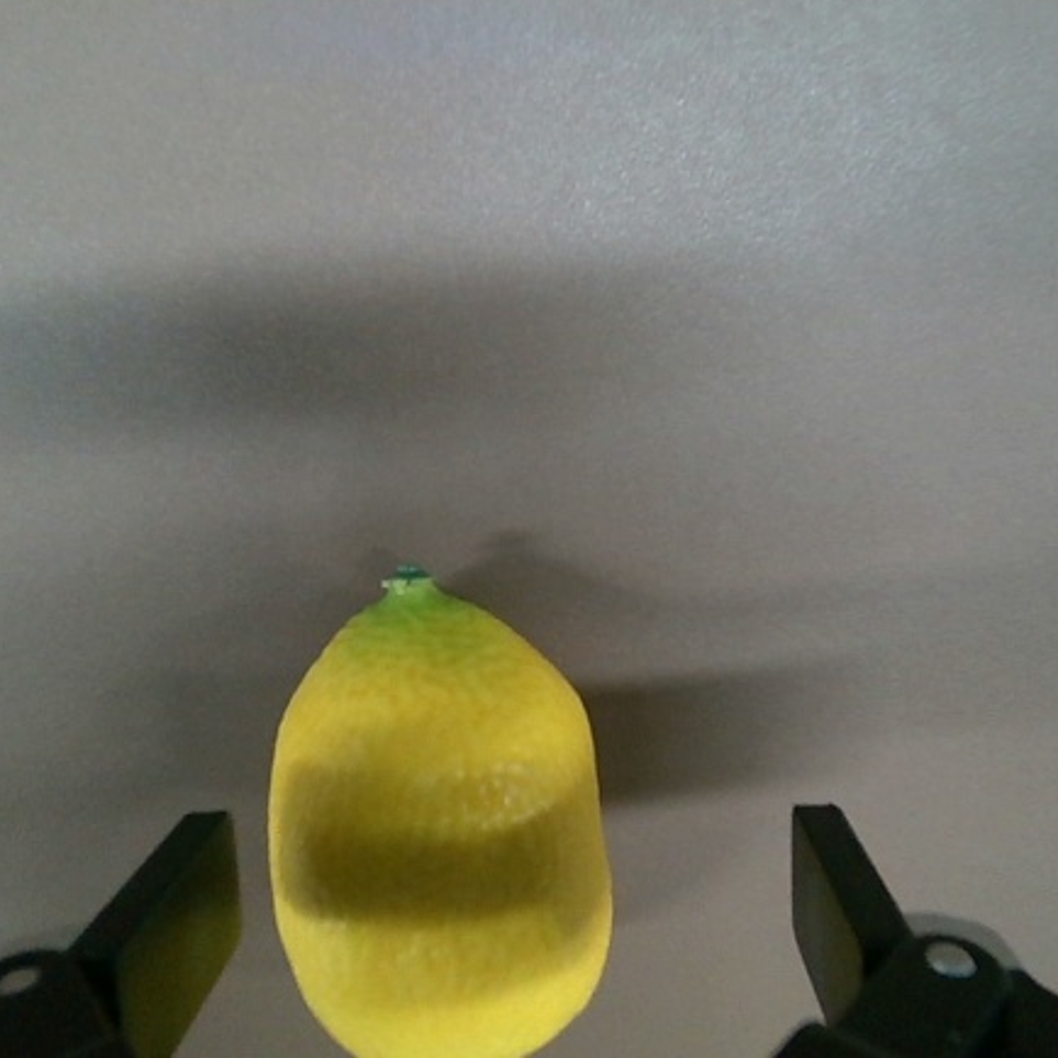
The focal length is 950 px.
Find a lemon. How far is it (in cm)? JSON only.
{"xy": [440, 873], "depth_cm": 14.7}
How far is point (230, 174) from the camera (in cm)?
17.2
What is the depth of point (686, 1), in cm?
16.7
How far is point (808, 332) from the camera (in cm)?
18.2
